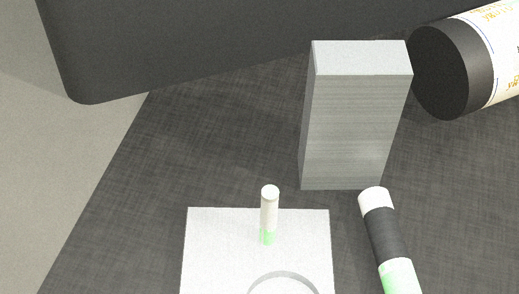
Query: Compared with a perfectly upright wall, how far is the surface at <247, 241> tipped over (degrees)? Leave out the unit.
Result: 90
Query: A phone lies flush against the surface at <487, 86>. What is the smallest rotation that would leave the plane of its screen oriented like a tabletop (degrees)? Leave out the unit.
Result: 71
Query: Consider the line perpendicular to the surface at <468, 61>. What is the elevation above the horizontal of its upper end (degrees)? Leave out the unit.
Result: 53
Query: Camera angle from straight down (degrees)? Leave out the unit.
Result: 39
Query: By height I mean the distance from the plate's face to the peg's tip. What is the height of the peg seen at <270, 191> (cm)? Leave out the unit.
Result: 4
